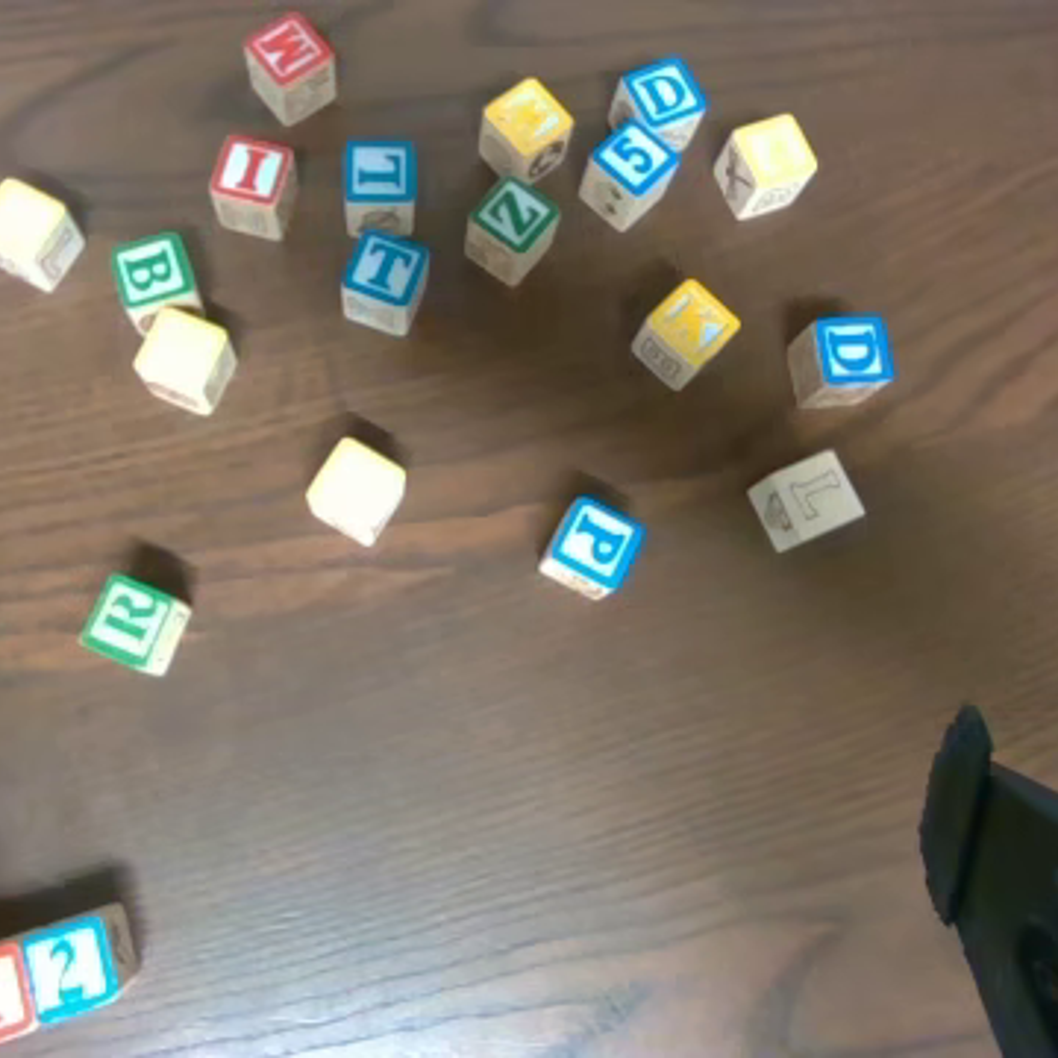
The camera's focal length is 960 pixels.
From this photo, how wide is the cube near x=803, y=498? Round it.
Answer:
4cm.
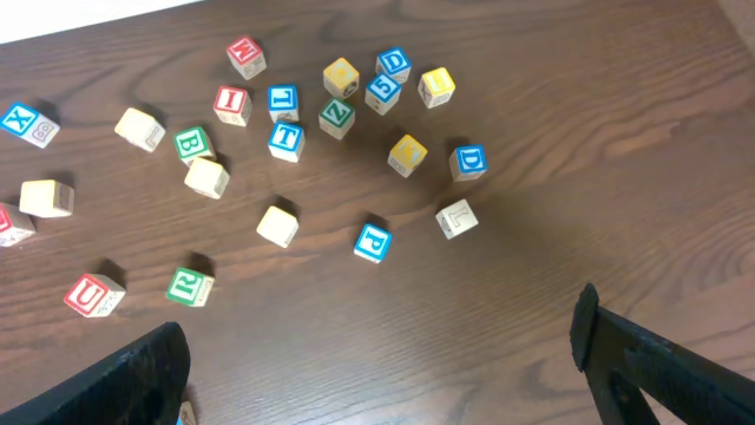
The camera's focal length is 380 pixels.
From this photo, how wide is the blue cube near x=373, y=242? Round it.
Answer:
3cm.
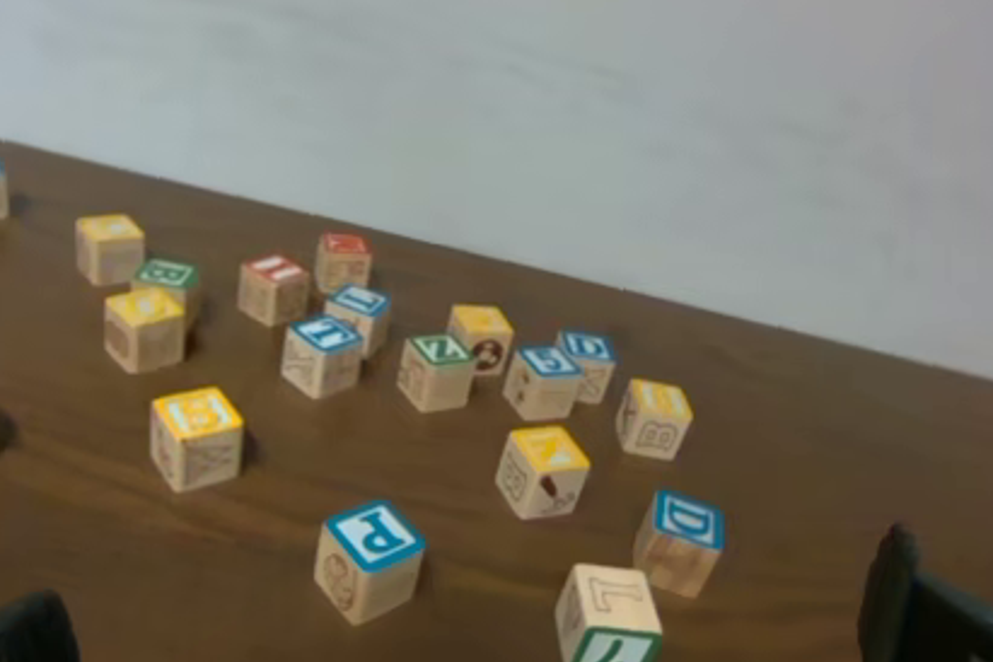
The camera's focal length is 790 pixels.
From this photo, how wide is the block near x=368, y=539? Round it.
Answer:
4cm.
